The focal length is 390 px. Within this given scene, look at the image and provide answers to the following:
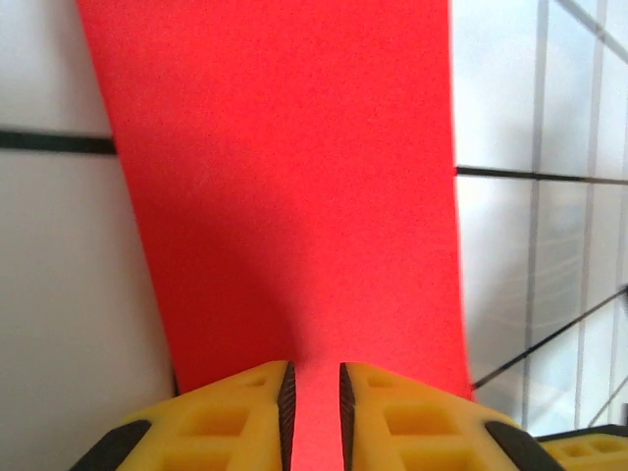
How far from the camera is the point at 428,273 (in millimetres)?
136

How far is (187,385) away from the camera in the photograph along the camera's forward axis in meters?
0.089

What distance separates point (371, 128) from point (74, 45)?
7.6cm

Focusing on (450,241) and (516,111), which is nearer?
(450,241)

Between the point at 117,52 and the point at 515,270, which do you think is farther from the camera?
the point at 515,270

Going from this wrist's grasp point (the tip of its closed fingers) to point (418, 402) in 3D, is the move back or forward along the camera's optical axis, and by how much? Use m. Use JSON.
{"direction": "back", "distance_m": 0.023}

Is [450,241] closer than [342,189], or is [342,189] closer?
[342,189]

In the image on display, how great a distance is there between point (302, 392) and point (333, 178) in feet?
0.198

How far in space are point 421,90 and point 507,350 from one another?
150 millimetres

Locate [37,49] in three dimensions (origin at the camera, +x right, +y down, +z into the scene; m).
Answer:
(-0.048, -0.033, 0.068)

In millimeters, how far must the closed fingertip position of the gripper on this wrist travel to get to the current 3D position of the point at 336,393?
25

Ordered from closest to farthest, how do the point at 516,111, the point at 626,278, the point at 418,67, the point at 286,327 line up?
the point at 286,327, the point at 418,67, the point at 516,111, the point at 626,278

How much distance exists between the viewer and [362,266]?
117mm

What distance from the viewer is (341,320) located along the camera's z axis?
11.4cm

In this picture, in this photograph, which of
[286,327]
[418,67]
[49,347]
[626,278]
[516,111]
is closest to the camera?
[49,347]

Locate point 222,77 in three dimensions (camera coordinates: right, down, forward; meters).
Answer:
(-0.020, -0.036, 0.086)

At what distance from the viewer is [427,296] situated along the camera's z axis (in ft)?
0.446

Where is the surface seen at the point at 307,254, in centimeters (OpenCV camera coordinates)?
(-0.1, 0.5, 10.5)

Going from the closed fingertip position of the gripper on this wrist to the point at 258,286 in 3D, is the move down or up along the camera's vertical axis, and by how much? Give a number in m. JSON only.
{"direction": "up", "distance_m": 0.022}

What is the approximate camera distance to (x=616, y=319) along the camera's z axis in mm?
356

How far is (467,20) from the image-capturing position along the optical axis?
6.13 inches

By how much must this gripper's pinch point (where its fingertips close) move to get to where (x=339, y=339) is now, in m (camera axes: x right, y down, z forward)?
(0.006, -0.005, 0.020)

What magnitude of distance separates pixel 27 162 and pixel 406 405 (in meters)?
0.081

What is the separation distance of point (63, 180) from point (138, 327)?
0.033 meters

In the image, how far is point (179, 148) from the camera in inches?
3.25

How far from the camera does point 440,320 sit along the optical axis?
141mm
